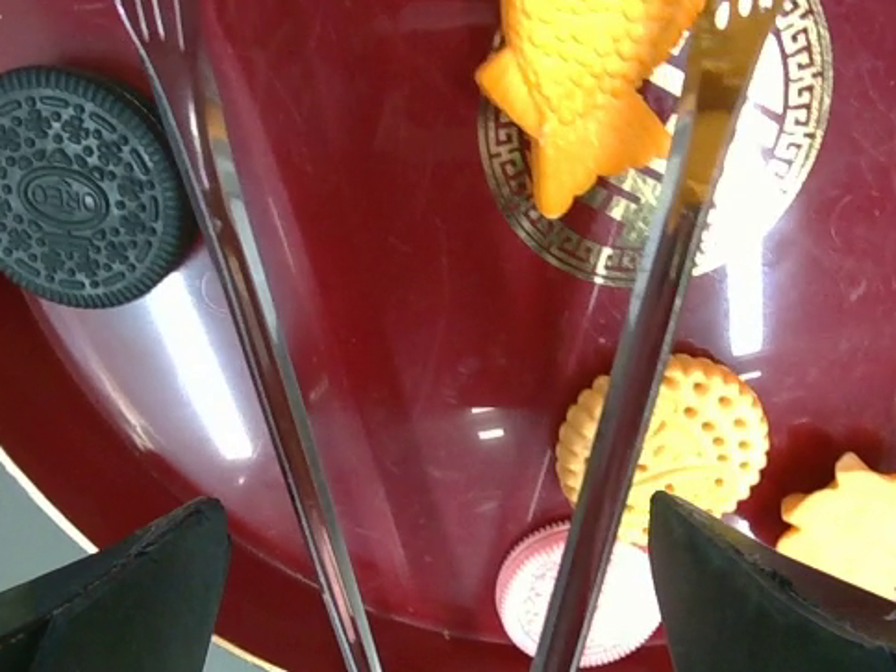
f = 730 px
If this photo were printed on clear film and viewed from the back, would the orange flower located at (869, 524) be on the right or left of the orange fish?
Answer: left
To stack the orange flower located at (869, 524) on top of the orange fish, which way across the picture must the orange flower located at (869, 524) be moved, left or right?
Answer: left
